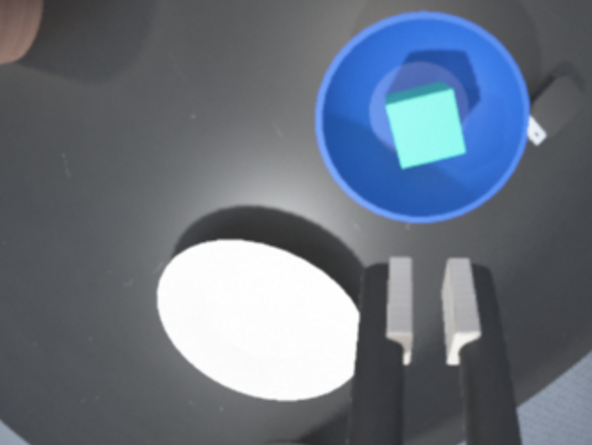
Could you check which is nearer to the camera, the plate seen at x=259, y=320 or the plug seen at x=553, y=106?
plug
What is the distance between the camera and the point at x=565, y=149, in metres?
0.182
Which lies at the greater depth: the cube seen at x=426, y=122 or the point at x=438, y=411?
point at x=438, y=411
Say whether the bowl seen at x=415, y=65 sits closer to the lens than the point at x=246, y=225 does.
Yes
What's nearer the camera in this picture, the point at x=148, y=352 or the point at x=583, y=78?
point at x=583, y=78
